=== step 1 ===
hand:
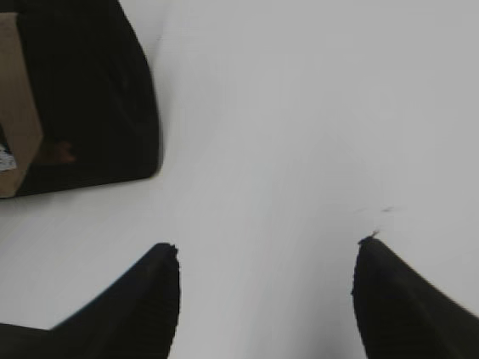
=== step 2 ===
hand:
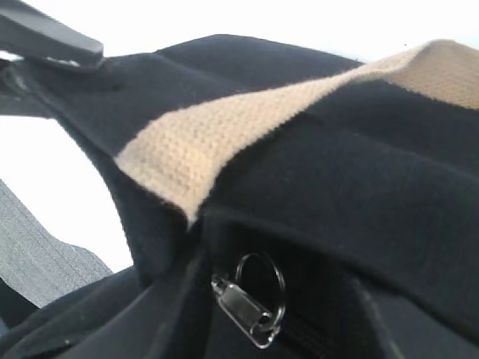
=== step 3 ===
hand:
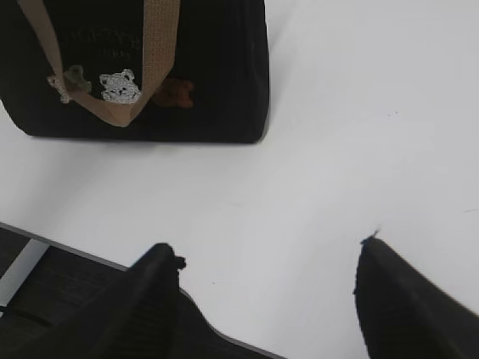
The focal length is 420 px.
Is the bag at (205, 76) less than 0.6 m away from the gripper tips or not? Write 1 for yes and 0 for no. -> 1
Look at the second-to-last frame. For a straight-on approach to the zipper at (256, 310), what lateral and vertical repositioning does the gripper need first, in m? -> left: 0.004 m, then down: 0.002 m
